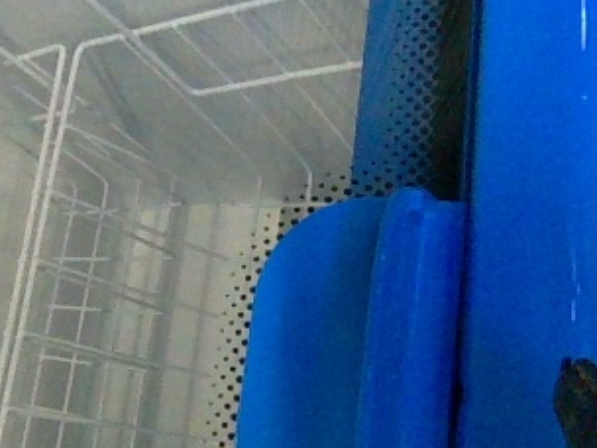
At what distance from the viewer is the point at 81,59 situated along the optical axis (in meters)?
0.47

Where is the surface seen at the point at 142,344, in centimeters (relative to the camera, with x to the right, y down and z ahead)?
(-12.6, 9.8, 62.5)

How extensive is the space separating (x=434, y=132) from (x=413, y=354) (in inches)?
2.14

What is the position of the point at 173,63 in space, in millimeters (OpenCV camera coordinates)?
(-74, -94, 457)

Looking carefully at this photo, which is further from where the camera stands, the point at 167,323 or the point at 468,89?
the point at 167,323

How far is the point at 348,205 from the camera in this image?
169 millimetres

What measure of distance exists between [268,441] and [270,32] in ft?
0.96

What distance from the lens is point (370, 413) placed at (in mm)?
142

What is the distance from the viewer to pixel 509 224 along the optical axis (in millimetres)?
155

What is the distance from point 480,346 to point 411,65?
0.240ft

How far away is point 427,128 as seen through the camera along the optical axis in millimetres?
181

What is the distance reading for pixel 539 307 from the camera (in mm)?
148

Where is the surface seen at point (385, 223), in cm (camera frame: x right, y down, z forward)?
(1.7, 0.0, 15.7)

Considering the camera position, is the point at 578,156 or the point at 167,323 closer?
the point at 578,156

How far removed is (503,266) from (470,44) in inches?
2.04

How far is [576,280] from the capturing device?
14.8 cm

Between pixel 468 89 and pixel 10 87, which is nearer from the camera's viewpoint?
pixel 468 89

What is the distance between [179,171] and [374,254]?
0.49 m

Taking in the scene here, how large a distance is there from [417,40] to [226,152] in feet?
1.27

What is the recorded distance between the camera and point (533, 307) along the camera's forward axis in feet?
0.48

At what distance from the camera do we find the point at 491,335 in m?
0.15
